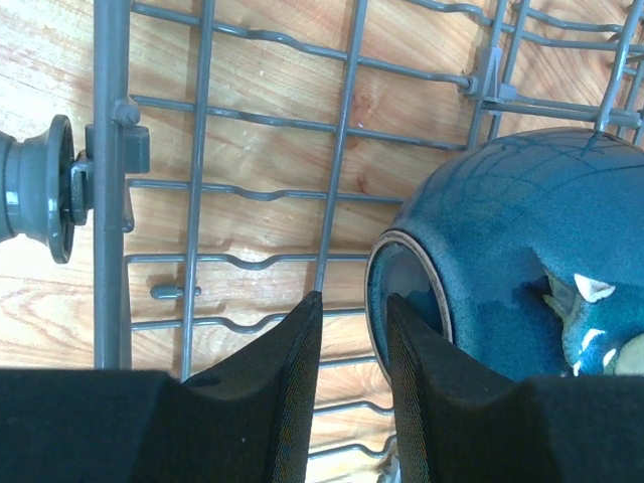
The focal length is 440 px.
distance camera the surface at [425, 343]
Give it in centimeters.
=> 9.4
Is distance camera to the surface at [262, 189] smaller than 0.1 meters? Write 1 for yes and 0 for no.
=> 0
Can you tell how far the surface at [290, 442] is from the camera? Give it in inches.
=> 3.1
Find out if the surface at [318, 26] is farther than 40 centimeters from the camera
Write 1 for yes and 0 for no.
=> 0
